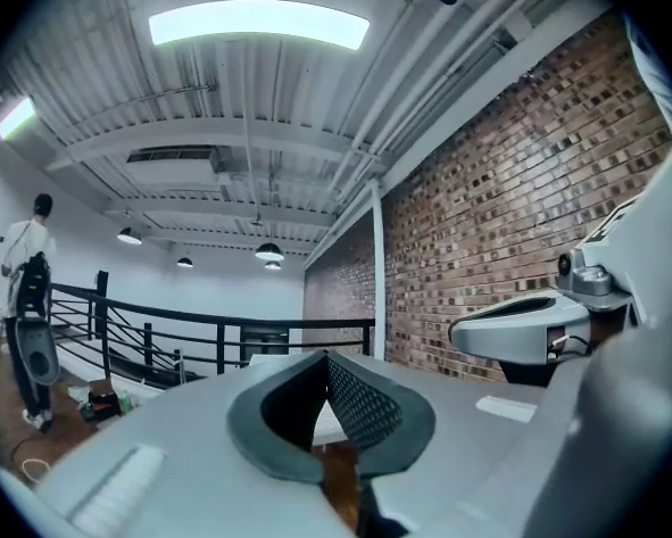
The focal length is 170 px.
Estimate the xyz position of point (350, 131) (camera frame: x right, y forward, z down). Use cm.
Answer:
(18.3, 164.7, -156.4)

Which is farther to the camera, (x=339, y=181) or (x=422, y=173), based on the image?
(x=339, y=181)

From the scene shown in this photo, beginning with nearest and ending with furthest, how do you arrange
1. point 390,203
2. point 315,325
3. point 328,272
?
point 315,325 → point 390,203 → point 328,272

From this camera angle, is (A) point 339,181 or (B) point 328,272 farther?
(B) point 328,272

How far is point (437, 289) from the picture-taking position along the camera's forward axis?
1184 mm

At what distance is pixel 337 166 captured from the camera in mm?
2214

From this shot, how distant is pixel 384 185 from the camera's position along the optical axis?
1.933 meters

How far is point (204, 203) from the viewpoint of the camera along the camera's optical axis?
276.0 cm

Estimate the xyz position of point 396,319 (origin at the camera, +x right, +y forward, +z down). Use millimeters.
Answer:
(587, 1591, 485)

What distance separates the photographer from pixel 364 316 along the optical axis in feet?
7.102

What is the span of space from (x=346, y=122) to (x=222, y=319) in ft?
7.587

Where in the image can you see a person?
(24, 241)

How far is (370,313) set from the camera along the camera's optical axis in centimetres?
204.5

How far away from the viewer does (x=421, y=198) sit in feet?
4.508

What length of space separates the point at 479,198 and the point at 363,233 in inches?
64.02

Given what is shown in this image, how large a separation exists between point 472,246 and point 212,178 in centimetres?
285.1

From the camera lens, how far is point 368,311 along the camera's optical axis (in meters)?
2.066

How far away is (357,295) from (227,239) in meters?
4.492
